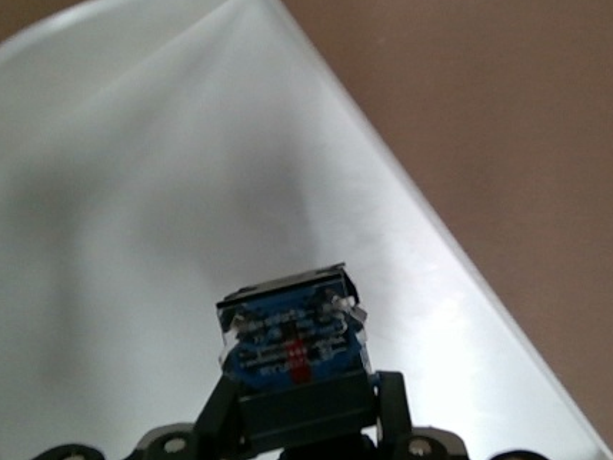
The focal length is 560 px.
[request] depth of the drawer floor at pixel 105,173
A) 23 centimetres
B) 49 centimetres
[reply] A)
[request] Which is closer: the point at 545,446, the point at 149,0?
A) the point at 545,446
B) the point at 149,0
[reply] B)
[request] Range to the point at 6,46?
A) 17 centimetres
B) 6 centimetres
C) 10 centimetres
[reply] A)
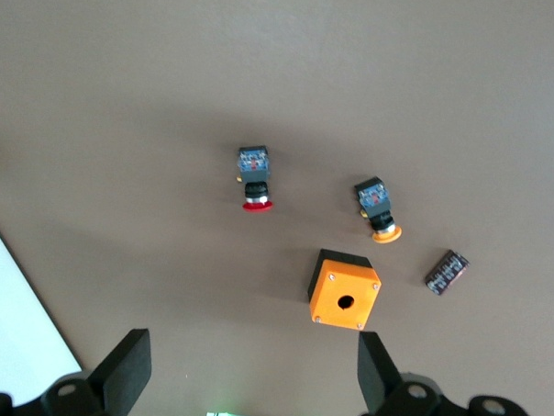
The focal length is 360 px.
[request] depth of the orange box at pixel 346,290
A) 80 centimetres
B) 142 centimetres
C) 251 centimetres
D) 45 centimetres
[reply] D)
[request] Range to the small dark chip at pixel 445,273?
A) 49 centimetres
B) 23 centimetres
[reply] A)
